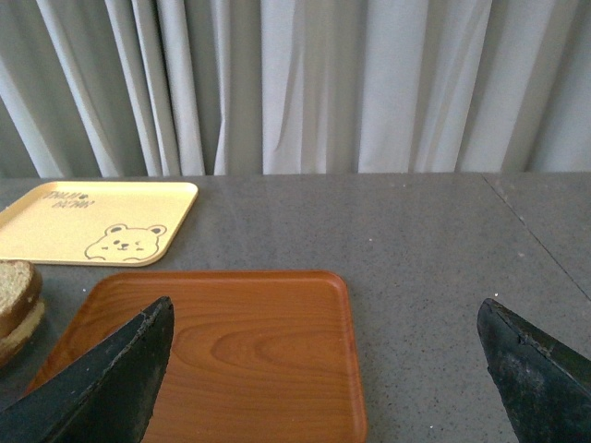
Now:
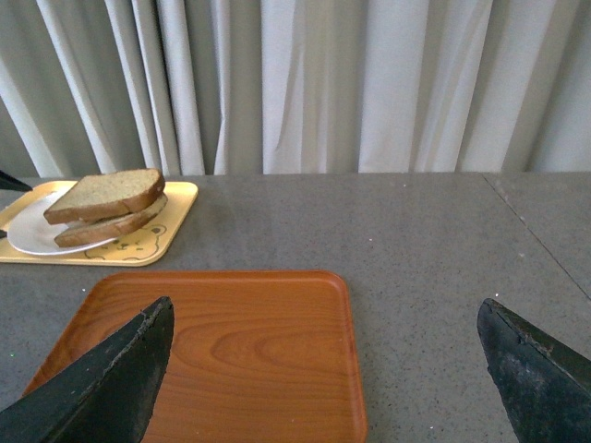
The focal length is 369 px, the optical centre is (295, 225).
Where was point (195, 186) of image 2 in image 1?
[195, 187]
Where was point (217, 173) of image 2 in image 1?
[217, 174]
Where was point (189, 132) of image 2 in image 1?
[189, 132]
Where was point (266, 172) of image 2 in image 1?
[266, 172]
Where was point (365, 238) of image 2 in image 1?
[364, 238]
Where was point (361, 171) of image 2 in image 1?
[361, 171]
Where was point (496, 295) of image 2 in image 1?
[496, 295]
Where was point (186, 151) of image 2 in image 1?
[186, 152]
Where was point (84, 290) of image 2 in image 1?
[84, 290]
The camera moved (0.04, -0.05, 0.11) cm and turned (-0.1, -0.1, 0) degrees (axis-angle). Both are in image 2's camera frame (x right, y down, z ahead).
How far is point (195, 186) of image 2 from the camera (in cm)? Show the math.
Match in image 1: (195, 187)
Lens distortion: small
Corrected for the turn = (195, 187) rotated by (0.1, 0.1, 0) degrees = (196, 186)
Disparity in x = 196 − 195 = 1 px, too small to triangulate
Depth ≈ 64.3 cm
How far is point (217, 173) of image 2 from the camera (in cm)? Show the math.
Match in image 1: (217, 174)
Lens distortion: small
Corrected for the turn = (217, 174) rotated by (0.1, 0.1, 0) degrees = (218, 173)
Disparity in x = 218 − 217 = 1 px, too small to triangulate
Depth ≈ 71.3 cm
